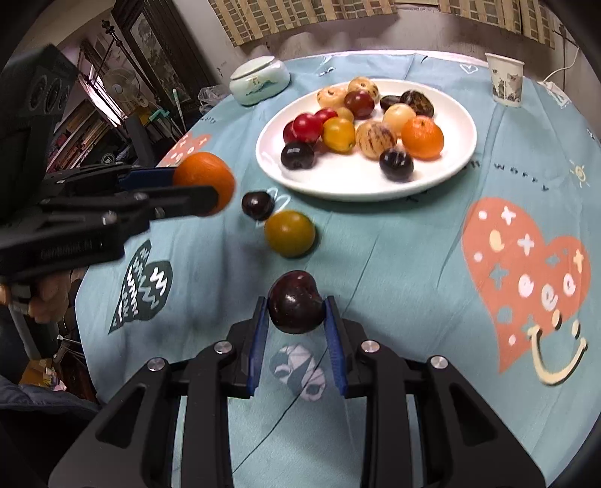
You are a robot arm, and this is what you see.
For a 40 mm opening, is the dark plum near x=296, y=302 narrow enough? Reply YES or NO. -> YES
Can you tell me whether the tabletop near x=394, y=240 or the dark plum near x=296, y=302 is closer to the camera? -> the dark plum
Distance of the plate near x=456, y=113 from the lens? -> 186 mm
